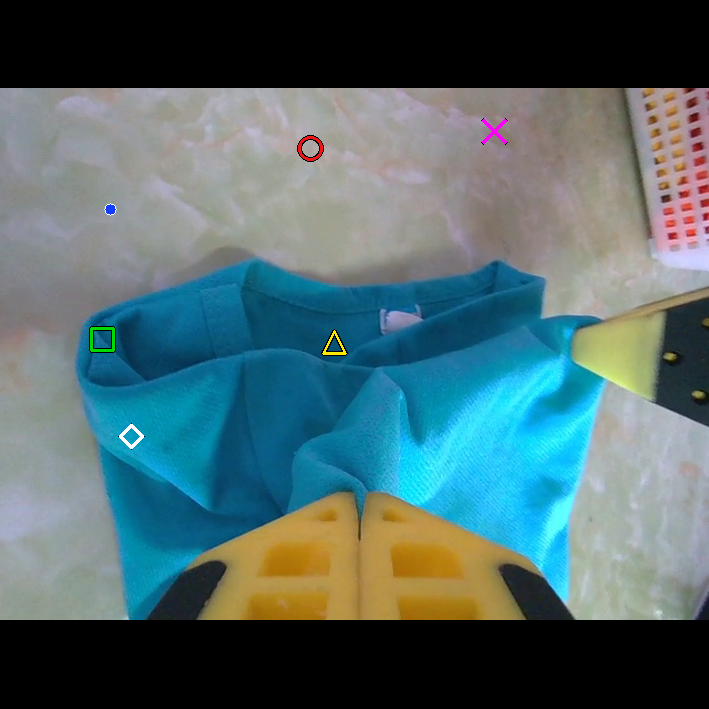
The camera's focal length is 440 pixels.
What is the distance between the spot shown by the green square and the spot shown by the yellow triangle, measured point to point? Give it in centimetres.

9.1 cm

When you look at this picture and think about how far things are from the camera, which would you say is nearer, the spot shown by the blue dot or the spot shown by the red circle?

the spot shown by the blue dot

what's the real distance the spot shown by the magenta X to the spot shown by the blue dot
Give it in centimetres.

22.6 cm

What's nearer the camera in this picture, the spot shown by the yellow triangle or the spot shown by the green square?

the spot shown by the green square

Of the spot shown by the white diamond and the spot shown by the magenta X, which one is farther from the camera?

the spot shown by the magenta X

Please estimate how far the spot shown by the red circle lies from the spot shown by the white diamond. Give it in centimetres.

14.2 cm

